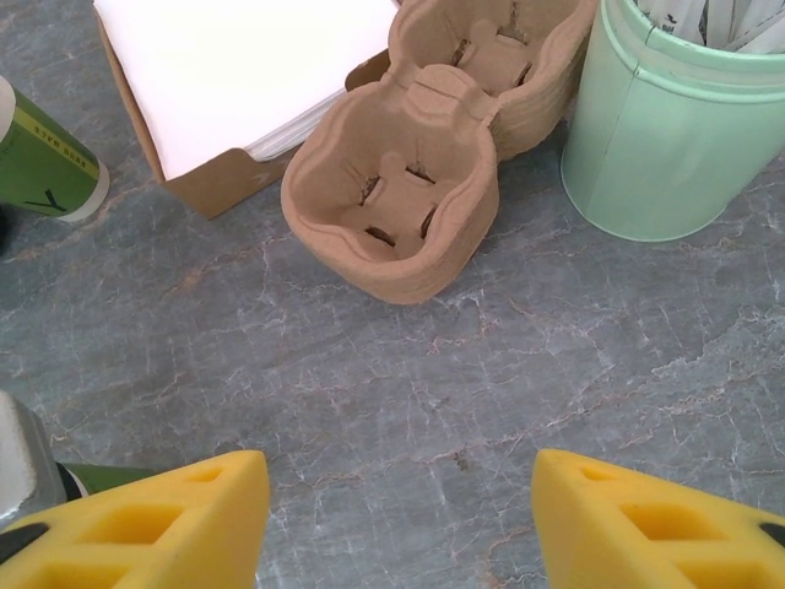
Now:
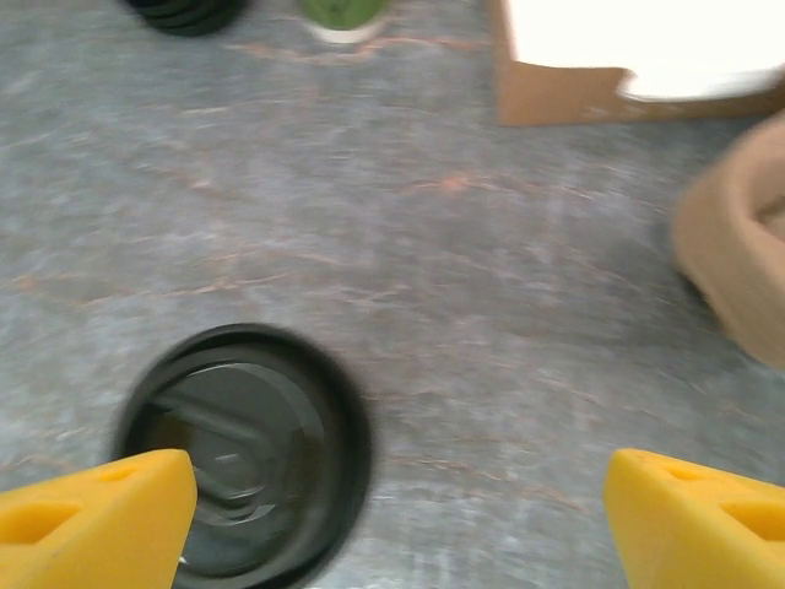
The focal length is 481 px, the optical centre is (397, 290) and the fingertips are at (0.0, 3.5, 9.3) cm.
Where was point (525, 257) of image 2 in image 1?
[256, 306]
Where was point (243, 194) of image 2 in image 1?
[49, 364]
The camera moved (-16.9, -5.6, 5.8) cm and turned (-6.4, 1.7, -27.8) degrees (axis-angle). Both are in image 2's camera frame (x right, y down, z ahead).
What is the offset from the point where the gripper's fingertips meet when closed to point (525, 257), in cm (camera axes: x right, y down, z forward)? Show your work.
In image 1: (256, 306)
Lens distortion: small
Without the rotation = (256, 306) rotated by (6.4, -1.7, 27.8) degrees = (261, 182)
Disparity in x = 261 − 525 = -264 px
Pixels from centre = 261 − 397 = -136 px
Depth = (focal length × move right − pixels from centre × move ahead) / disparity = (481 × (-16.9) − (-136) × 5.8) / (-264) = (-8128.9 − (-788.8)) / (-264) = -7340.1 / (-264) = 27.8 cm
Right of the camera = (x − centre x) × depth / focal length = (525 − 397) × 27.8 / 481 = 7.4 cm
Down from the camera = (y − centre y) × depth / focal length = (257 − 290) × 27.8 / 481 = -1.9 cm
Offset = (right, down, depth) − fingertips = (7.4, -1.9, 27.8) − (0.0, 3.5, 9.3) = (7.4, -5.4, 18.5) cm
If I closed now, would that point be between the fingertips? no
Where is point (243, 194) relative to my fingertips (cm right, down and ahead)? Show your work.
In image 1: (49, 364)
Lens distortion: small
Without the rotation = (49, 364) rotated by (6.4, -1.7, 27.8) degrees = (43, 134)
Disparity in x = 43 − 243 = -200 px
Pixels from centre = 43 − 397 = -354 px
Depth = (focal length × move right − pixels from centre × move ahead) / disparity = (481 × (-16.9) − (-354) × 5.8) / (-200) = (-8128.9 − (-2053.2)) / (-200) = -6075.7 / (-200) = 30.4 cm
Right of the camera = (x − centre x) × depth / focal length = (243 − 397) × 30.4 / 481 = -9.7 cm
Down from the camera = (y − centre y) × depth / focal length = (194 − 290) × 30.4 / 481 = -6.1 cm
Offset = (right, down, depth) − fingertips = (-9.7, -6.1, 30.4) − (0.0, 3.5, 9.3) = (-9.7, -9.6, 21.1) cm
If I closed now, would that point be between the fingertips? no
